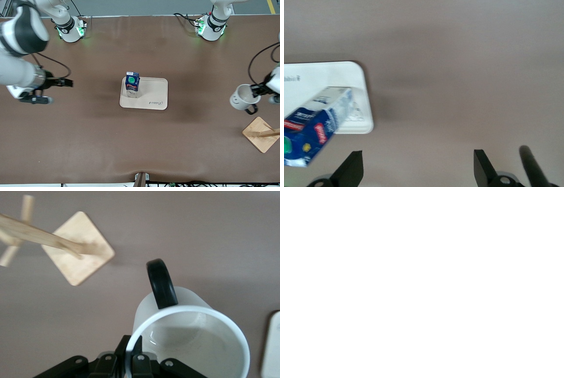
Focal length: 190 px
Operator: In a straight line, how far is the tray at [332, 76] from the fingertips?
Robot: 16.9 in
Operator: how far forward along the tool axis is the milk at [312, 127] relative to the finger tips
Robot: 7.9 in
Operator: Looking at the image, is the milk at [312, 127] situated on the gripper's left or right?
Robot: left
